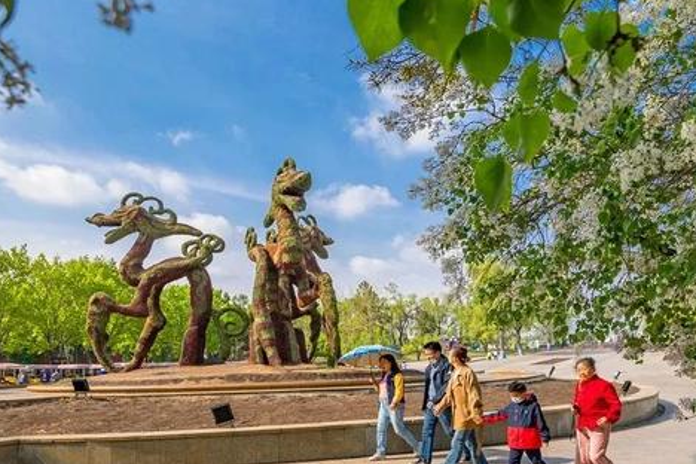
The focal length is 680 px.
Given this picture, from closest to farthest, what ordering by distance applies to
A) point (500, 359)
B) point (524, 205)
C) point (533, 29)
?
point (533, 29) → point (524, 205) → point (500, 359)

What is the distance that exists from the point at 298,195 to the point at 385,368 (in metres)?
10.7

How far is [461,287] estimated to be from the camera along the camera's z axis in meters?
7.75

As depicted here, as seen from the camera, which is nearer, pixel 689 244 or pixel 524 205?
pixel 689 244

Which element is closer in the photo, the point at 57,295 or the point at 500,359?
the point at 57,295

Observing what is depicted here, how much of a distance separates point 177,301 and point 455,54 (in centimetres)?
6313

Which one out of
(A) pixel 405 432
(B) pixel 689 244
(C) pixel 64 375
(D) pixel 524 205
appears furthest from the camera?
(C) pixel 64 375

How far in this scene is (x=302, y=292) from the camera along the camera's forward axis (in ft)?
67.9

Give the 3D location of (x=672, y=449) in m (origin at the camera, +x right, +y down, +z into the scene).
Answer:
(5.30, 3.55, 10.99)

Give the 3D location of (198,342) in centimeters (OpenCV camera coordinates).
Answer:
(-452, 335, 2119)

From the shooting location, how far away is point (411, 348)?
7215 centimetres

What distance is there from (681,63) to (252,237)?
18.5 meters

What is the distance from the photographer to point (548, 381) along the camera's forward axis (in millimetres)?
21900

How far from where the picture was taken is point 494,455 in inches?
423

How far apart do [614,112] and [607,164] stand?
473 millimetres

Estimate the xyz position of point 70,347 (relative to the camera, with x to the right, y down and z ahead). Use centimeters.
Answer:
(-2078, 859, 5298)

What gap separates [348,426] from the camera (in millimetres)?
11050

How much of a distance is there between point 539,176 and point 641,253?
4.24 ft

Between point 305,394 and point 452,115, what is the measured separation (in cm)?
1130

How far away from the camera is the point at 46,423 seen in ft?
43.7

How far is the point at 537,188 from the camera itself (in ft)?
19.1

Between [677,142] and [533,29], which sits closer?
[533,29]

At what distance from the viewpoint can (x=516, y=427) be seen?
840 centimetres
